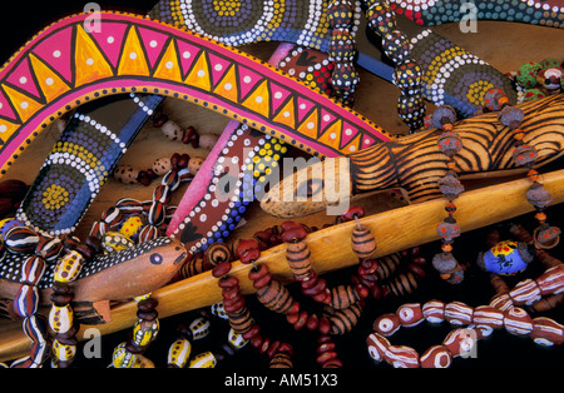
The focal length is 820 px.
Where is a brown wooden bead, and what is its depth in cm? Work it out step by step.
Pixel: (276, 297)
Endpoints: (260, 288), (291, 307)
Size in pixels = sqrt((291 - 260)^2 + (307 - 288)^2) = 36 px
Actual size: about 1.6 cm
Distance = focal length * actual size / size in pixels = 820 * 1.6 / 36 = 36.4 cm
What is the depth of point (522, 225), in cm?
39.2
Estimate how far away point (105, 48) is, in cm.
39.5
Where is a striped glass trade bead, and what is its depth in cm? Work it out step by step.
Pixel: (20, 239)
Endpoints: (4, 240), (38, 239)
Size in pixels = sqrt((38 - 4)^2 + (240 - 239)^2) = 34 px
Actual size: about 1.6 cm
Distance = focal length * actual size / size in pixels = 820 * 1.6 / 34 = 38.6 cm
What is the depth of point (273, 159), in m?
0.41
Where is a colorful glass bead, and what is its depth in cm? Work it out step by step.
Pixel: (505, 258)
Endpoints: (476, 262), (532, 254)
Size in pixels = sqrt((532 - 476)^2 + (262 - 254)^2) = 57 px
Actual size: about 2.6 cm
Distance = focal length * actual size / size in pixels = 820 * 2.6 / 57 = 37.4 cm
